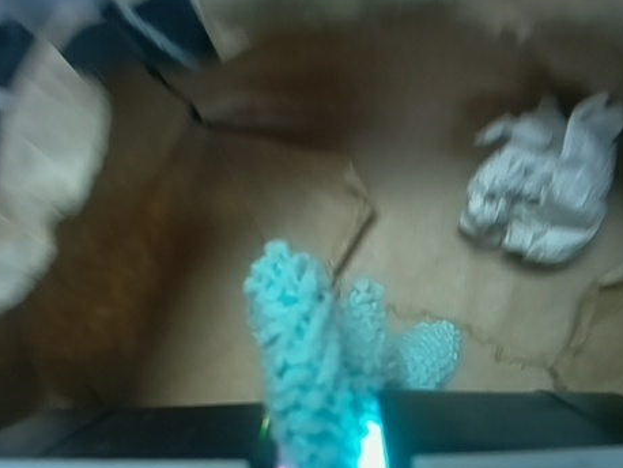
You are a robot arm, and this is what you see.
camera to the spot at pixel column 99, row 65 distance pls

12.3 centimeters

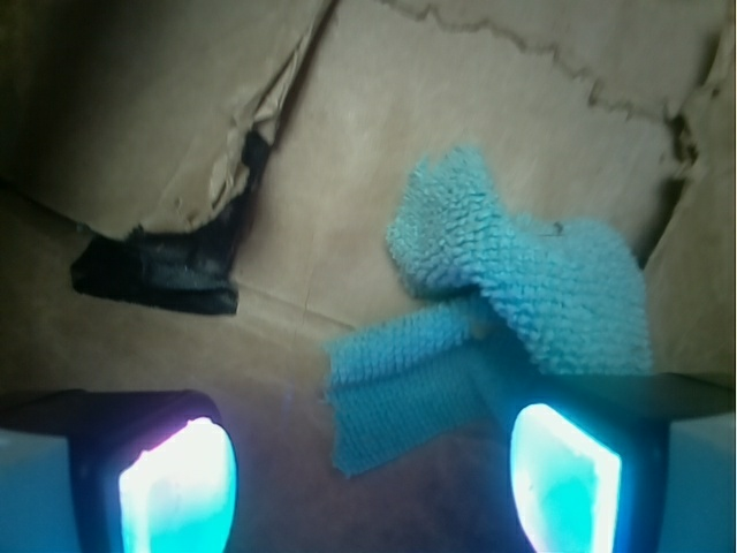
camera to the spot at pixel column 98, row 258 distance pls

10.9 centimeters

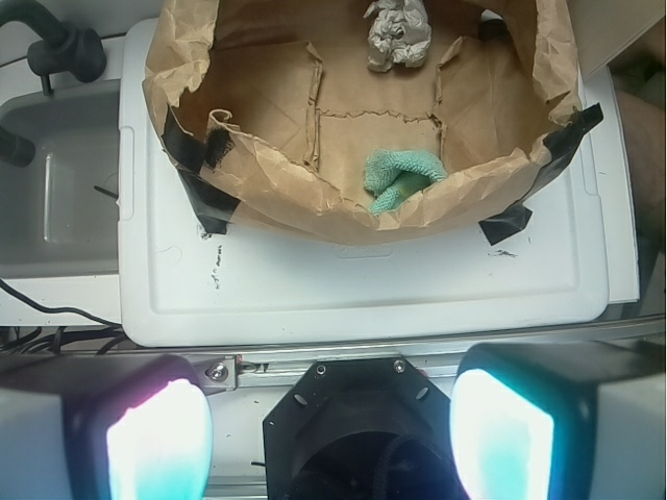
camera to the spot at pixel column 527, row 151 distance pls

27.5 centimeters

